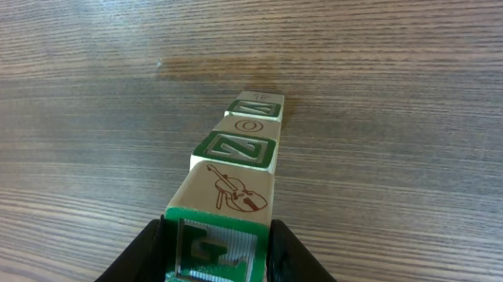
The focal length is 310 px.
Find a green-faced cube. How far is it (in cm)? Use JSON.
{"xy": [219, 207], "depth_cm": 8.9}
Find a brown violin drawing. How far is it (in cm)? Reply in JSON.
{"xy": [244, 201], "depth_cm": 9.2}
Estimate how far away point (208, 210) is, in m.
0.087
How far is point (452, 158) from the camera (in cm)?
20.5
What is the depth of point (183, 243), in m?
0.088
